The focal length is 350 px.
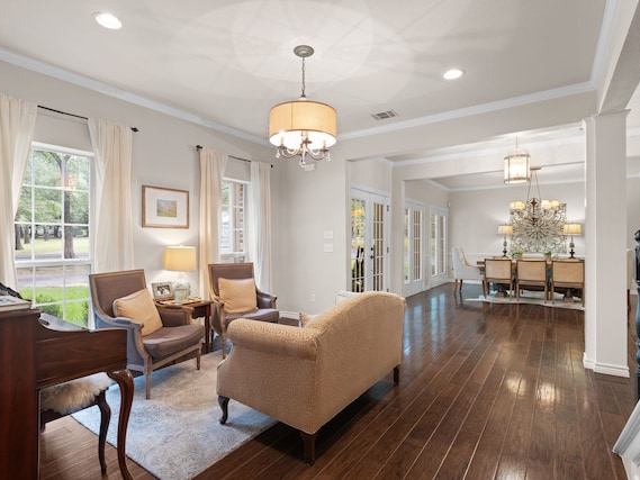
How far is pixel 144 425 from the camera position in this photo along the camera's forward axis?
241 centimetres

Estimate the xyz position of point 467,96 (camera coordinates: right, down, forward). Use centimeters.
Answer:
(157, -153, 377)

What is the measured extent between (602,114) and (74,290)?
5.34m

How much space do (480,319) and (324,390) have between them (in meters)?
4.33

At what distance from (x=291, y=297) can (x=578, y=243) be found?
26.7 feet

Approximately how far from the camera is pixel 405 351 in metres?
4.02

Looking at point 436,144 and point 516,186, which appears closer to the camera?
point 436,144

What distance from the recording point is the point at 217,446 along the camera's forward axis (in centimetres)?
218

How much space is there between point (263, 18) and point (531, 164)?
4.79 meters

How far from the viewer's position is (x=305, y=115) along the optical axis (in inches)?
103

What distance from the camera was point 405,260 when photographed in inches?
307

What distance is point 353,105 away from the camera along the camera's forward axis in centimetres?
401

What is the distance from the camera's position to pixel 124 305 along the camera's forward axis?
301cm

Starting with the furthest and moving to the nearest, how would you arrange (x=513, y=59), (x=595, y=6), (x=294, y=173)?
(x=294, y=173) > (x=513, y=59) > (x=595, y=6)

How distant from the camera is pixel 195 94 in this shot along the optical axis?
148 inches

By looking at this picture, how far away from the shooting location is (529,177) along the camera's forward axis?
17.9 ft

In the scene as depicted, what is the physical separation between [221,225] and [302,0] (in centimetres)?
309

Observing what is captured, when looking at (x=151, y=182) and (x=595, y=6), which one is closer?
(x=595, y=6)

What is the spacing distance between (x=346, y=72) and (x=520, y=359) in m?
3.42

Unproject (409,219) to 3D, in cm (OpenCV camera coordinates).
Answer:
(207, -47, 814)

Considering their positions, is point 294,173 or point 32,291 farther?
point 294,173

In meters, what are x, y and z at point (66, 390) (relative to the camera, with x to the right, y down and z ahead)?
(-1.28, 0.76, 1.76)

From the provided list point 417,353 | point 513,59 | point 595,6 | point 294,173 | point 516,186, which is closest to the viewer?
point 595,6
